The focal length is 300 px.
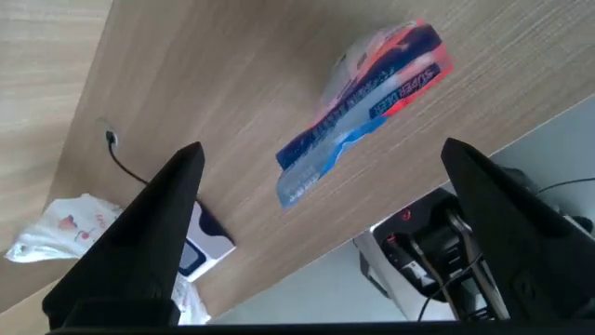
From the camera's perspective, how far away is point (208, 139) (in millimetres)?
453

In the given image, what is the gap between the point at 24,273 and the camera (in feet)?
2.617

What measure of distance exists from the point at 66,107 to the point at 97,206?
0.188 m

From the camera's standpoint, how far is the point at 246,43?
37.6 centimetres

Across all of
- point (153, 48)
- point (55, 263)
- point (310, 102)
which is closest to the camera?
point (310, 102)

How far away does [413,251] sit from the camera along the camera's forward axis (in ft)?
3.163

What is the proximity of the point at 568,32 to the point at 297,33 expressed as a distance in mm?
249

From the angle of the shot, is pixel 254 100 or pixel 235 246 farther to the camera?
pixel 235 246

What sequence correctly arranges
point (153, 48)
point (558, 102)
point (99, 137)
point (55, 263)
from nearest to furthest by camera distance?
point (558, 102) → point (153, 48) → point (99, 137) → point (55, 263)

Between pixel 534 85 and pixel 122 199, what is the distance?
0.670 m

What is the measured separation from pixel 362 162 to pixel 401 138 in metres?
0.054

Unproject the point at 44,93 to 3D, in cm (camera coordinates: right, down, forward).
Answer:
(-40.3, -11.8, 47.8)

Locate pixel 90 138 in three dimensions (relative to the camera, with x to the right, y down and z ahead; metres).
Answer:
(-0.403, -0.057, 0.586)

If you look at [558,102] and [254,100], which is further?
[254,100]

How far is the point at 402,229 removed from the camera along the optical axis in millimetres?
973

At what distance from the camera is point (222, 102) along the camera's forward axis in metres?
0.421

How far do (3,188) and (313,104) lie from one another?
662 mm

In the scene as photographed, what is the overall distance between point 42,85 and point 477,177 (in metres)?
0.598

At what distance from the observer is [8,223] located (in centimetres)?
71.5

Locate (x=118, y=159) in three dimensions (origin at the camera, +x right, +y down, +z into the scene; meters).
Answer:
(-0.336, -0.015, 0.567)

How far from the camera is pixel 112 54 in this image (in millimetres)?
483

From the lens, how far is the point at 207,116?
440 mm

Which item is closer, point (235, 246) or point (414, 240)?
point (235, 246)
